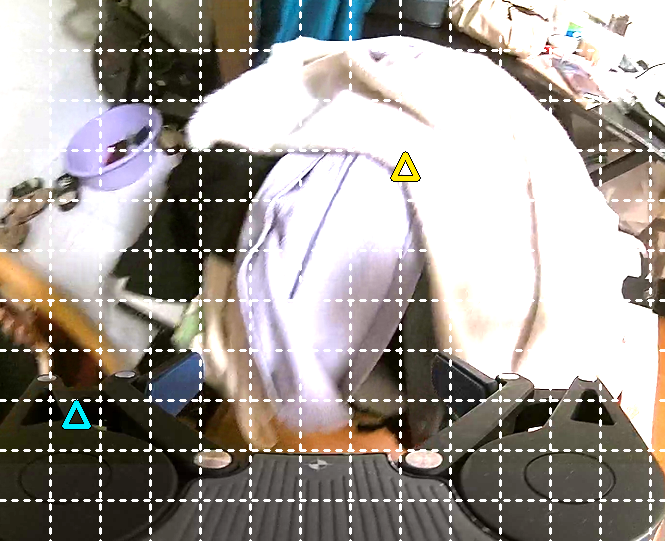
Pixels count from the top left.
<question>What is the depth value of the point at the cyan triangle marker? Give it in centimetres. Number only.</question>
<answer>6.2</answer>
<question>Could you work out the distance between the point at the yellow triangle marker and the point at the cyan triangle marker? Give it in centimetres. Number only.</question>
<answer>27.3</answer>
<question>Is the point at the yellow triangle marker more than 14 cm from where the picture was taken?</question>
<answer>yes</answer>
